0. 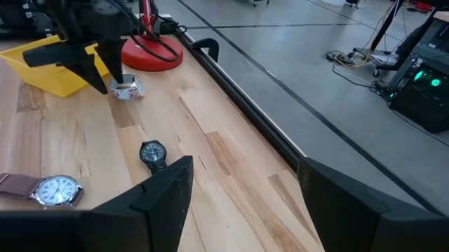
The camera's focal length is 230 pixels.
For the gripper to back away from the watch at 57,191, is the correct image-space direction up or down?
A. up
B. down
A.
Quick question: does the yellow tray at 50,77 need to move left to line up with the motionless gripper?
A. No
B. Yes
A.
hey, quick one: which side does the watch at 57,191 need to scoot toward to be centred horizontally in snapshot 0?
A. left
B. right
B.
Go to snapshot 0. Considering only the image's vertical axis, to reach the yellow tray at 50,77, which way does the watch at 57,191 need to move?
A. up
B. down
A.
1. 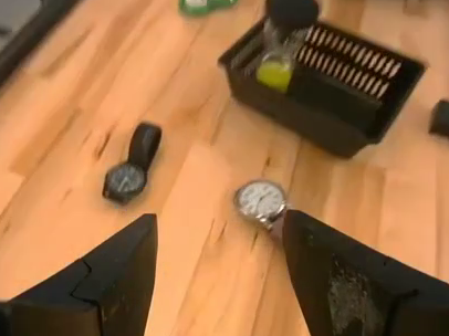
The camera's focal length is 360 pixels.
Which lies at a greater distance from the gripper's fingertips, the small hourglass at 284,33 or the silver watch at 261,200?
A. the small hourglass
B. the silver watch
A.
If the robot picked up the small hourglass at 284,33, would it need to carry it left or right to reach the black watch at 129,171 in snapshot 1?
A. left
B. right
A.
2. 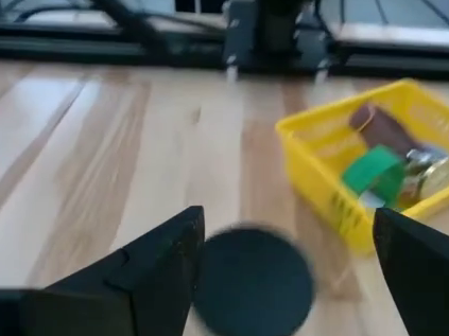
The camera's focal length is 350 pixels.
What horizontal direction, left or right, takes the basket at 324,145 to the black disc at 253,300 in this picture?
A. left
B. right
A.
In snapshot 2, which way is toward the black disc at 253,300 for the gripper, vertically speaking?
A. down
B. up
A.
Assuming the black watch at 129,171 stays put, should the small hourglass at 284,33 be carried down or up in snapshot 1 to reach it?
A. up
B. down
B.
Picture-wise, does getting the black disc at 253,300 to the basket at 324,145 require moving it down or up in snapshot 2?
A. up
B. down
A.
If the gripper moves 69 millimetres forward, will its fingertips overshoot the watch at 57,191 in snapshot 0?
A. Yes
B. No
B.
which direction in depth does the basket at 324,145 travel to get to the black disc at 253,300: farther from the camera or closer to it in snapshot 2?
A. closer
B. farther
A.
